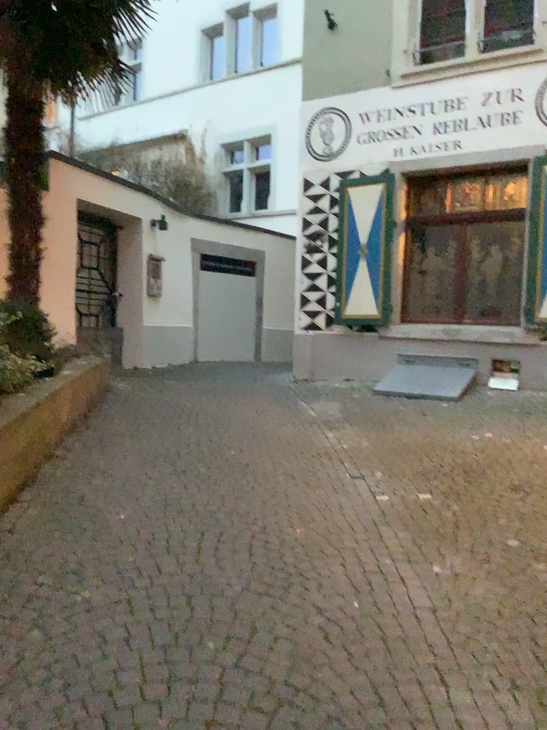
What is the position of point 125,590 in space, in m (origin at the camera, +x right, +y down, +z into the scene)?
(-0.58, 0.93, 2.40)

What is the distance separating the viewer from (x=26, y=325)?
4.57 m

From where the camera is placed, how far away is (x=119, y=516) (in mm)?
3148

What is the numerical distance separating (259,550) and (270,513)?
0.49 m

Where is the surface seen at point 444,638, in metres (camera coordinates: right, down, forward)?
(0.64, 1.05, 2.26)

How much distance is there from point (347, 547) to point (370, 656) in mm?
893

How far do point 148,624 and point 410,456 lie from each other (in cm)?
295

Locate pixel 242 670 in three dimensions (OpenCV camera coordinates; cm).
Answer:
(-10, 102, 197)

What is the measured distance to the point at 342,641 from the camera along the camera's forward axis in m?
2.19

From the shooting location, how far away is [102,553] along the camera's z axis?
8.88 feet

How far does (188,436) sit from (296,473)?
1.17 metres

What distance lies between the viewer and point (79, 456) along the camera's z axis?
4.13 m

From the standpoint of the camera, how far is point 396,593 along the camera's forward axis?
102 inches

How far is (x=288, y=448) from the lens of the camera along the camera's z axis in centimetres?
482

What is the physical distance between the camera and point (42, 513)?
310 cm

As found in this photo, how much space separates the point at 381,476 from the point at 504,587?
62.4 inches

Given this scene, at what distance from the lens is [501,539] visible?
3.16m
